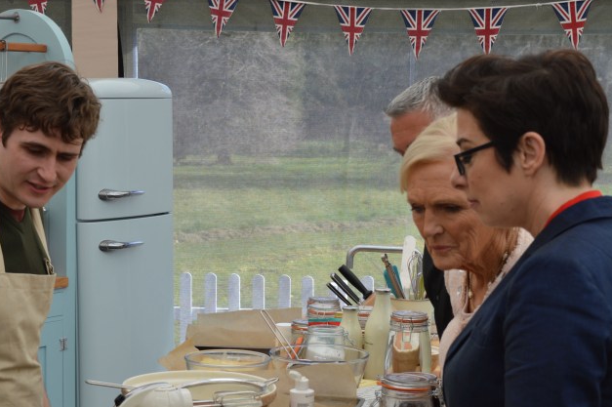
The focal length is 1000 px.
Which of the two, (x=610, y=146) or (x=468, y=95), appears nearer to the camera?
(x=468, y=95)

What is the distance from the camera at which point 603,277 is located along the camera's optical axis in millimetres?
1118

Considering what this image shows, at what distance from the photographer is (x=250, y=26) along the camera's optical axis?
5.53 m

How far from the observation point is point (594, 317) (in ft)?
3.59

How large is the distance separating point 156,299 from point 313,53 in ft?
5.49

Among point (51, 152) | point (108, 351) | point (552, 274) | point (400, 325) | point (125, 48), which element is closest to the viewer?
point (552, 274)

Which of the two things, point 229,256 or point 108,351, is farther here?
point 229,256

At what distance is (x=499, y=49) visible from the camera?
5458 mm

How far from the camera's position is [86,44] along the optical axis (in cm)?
532

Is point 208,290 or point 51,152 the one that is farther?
point 208,290

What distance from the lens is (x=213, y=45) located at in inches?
219

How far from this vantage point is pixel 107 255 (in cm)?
465

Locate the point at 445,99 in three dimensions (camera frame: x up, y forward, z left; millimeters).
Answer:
(136, 1320, -183)

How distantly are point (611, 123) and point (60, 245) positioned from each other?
119 inches

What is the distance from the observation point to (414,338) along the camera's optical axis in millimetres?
2389

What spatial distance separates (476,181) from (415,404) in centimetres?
56

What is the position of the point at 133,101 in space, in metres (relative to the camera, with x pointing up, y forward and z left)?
(0.48, 4.70, 0.81)

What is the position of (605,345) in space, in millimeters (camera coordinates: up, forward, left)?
(-156, 1100, -329)

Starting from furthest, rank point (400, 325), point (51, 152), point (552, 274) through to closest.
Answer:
point (400, 325) → point (51, 152) → point (552, 274)

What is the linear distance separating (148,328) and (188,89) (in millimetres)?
1500

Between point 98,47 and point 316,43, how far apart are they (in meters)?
1.19

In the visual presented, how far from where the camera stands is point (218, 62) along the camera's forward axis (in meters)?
5.60

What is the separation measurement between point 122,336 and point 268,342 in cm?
210
